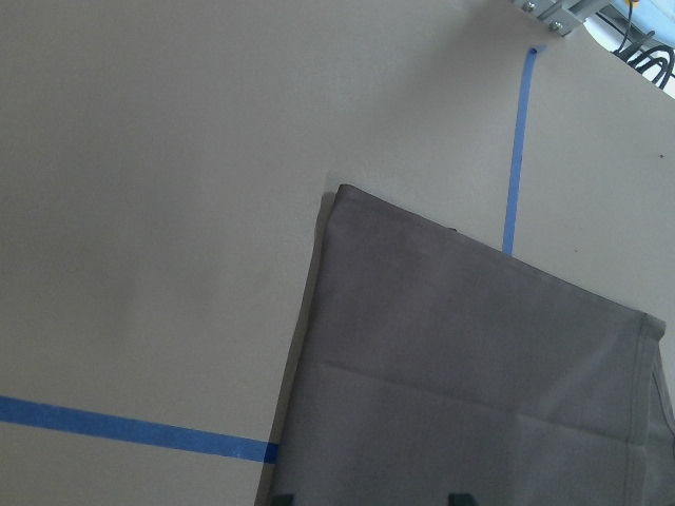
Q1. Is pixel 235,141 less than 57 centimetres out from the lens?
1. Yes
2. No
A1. 1.

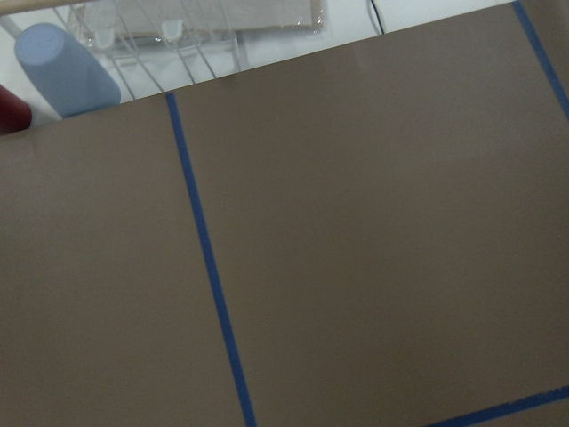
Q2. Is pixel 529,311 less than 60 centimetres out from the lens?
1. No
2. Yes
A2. 2.

